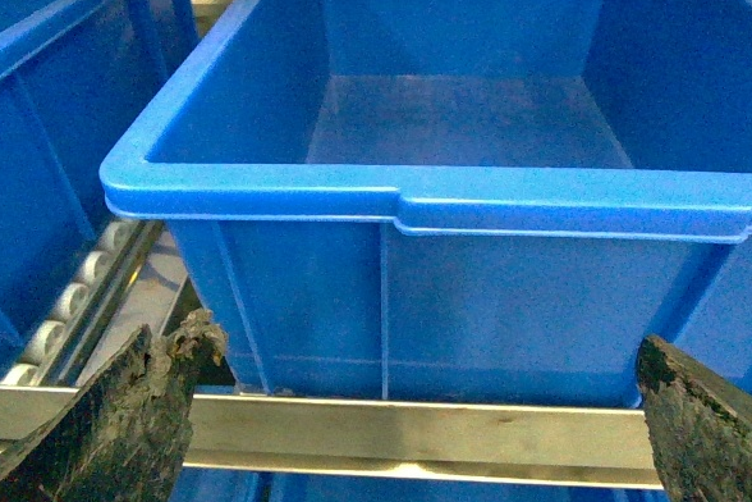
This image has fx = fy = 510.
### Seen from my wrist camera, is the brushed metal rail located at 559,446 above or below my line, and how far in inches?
down 6.6

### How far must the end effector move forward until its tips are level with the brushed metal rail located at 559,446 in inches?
4.1

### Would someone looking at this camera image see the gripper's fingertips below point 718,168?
Yes

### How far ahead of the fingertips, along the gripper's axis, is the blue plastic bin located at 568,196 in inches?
3.0

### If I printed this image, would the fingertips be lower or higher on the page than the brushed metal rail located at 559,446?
Higher

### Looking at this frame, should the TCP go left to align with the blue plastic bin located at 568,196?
No

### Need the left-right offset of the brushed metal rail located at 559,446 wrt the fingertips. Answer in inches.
right 3.6

